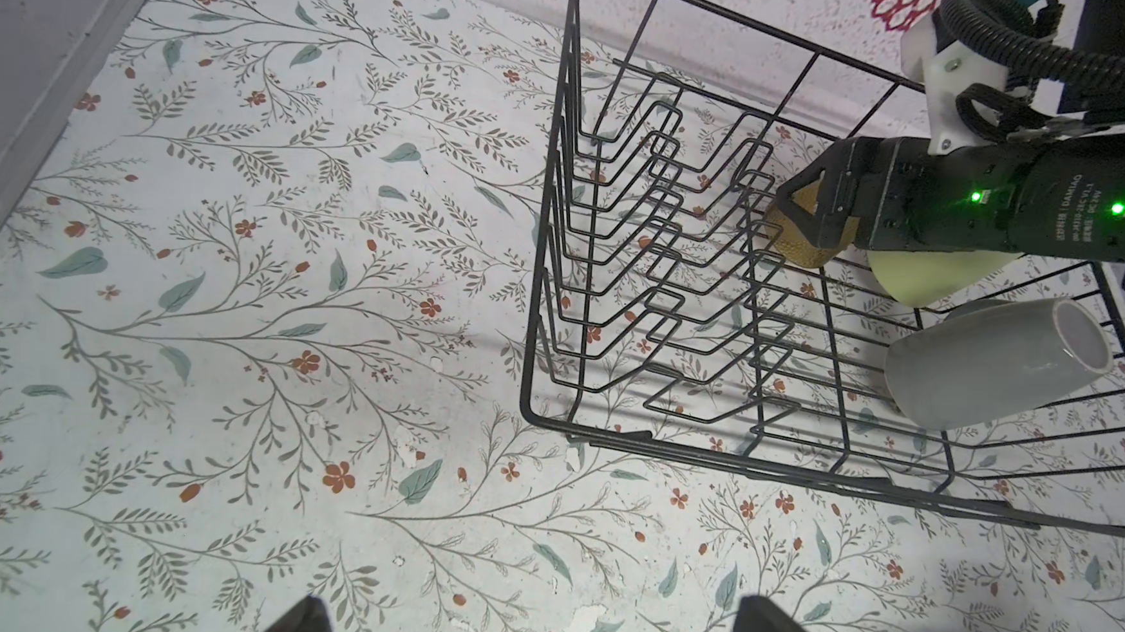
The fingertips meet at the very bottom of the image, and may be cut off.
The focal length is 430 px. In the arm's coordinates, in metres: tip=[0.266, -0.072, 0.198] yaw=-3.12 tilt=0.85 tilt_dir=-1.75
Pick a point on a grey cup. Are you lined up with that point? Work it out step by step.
Grey cup: at (998, 361)
Spot straight below the gripper: (466, 577)
Gap right in the image: about 0.362 m
Gap up in the image: about 0.131 m
Image right, in the arm's axes = (cos(yaw), sin(yaw)) = (cos(-3.12), sin(-3.12)) = (-1.000, -0.022)
Image up, in the arm's axes = (-sin(yaw), cos(yaw)) = (0.022, -1.000)
Move = gap right * image right + gap up * image up = 0.362 * (-1.000, -0.022) + 0.131 * (0.022, -1.000) = (-0.359, -0.139) m
New position = tip + move = (0.266, -0.072) + (-0.359, -0.139) = (-0.093, -0.211) m
Length of the move = sqrt((-0.359)^2 + (-0.139)^2) = 0.385 m
Lined up (within 0.02 m)? 0.385 >= 0.02, so no
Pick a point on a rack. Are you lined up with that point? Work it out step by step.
Rack: at (702, 353)
Spot straight below the gripper: (466, 577)
Gap right in the image: about 0.186 m
Gap up in the image: about 0.159 m
Image right, in the arm's axes = (cos(yaw), sin(yaw)) = (cos(-3.12), sin(-3.12)) = (-1.000, -0.022)
Image up, in the arm's axes = (-sin(yaw), cos(yaw)) = (0.022, -1.000)
Move = gap right * image right + gap up * image up = 0.186 * (-1.000, -0.022) + 0.159 * (0.022, -1.000) = (-0.183, -0.163) m
New position = tip + move = (0.266, -0.072) + (-0.183, -0.163) = (0.083, -0.235) m
Length of the move = sqrt((-0.183)^2 + (-0.163)^2) = 0.245 m
Lined up (within 0.02 m)? 0.245 >= 0.02, so no
